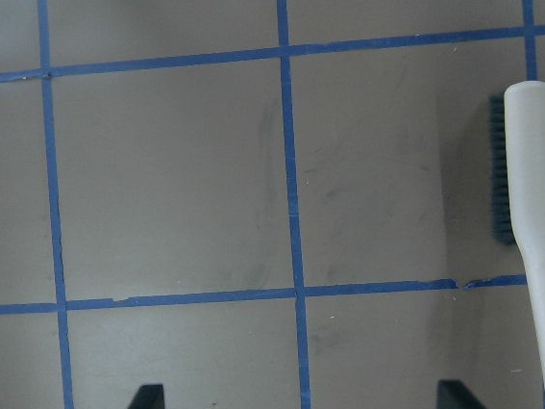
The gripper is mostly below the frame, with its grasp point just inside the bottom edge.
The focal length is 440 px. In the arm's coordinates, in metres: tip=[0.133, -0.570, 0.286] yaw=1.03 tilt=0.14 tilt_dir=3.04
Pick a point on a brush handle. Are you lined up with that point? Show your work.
Brush handle: at (529, 120)
Where the gripper would land: (296, 297)
Gap right in the image ≈ 0.203 m
Gap up in the image ≈ 0.156 m
Image right, in the arm's axes = (cos(yaw), sin(yaw)) = (cos(1.03), sin(1.03)) = (0.515, 0.857)
Image up, in the arm's axes = (-sin(yaw), cos(yaw)) = (-0.857, 0.515)
Move = gap right · image right + gap up · image up = 0.203 · (0.515, 0.857) + 0.156 · (-0.857, 0.515) = (-0.029, 0.254) m
New position = tip + move = (0.133, -0.570) + (-0.029, 0.254) = (0.104, -0.316) m
Distance to move = √((-0.029)² + 0.254²) = 0.256 m
Lined up (within 0.02 m)? 0.256 ≥ 0.02, so no
